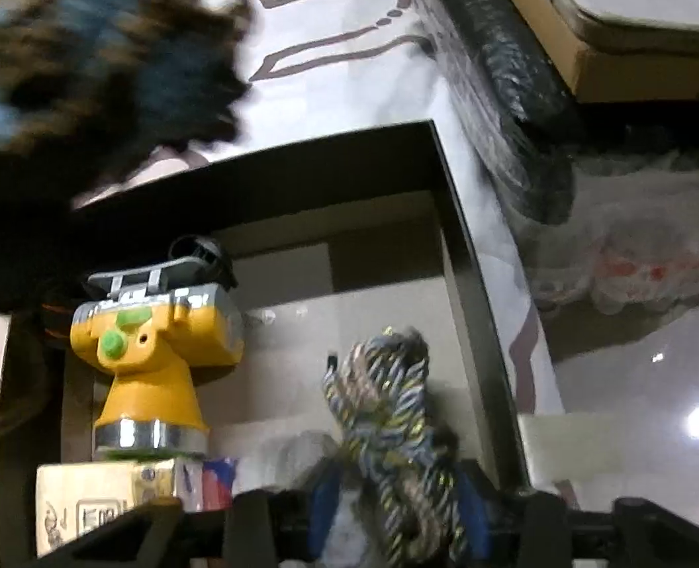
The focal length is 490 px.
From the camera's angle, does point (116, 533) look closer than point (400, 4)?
Yes

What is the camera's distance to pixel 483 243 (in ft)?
0.812

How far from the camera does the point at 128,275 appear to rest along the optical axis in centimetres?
19.2

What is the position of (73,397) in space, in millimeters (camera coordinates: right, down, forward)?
(-140, 51, 214)

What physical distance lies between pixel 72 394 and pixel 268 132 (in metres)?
0.190

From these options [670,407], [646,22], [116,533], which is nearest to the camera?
[116,533]

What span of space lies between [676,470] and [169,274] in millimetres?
387

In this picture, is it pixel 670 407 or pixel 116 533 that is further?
pixel 670 407

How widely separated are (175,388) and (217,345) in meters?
0.024

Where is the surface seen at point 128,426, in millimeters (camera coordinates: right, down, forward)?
(-85, 51, 167)

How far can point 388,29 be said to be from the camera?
0.340 meters

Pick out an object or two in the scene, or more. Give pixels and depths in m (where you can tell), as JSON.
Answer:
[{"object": "small carton", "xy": [94, 503], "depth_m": 0.154}, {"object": "black box", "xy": [462, 261]}]

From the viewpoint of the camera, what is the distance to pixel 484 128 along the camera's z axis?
9.66 inches

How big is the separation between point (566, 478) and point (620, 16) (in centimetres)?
19.8

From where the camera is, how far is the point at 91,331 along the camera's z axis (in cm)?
18.3

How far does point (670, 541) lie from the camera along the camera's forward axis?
2.44 inches

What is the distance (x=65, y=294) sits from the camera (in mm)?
196

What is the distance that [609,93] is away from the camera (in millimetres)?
170
